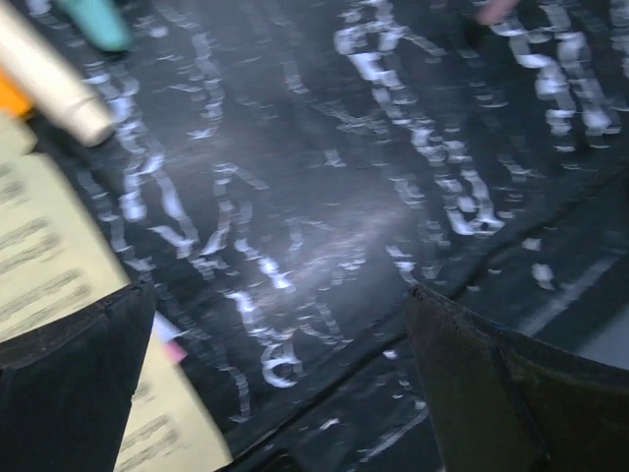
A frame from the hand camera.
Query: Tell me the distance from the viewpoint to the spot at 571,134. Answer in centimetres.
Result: 42 centimetres
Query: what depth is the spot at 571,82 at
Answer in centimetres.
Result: 42 centimetres
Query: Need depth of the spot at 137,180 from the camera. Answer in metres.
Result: 0.30 metres
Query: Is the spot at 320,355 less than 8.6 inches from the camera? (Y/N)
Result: N
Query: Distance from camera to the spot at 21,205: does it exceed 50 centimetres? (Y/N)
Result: N
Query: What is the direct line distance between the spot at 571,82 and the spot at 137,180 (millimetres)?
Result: 403 millimetres
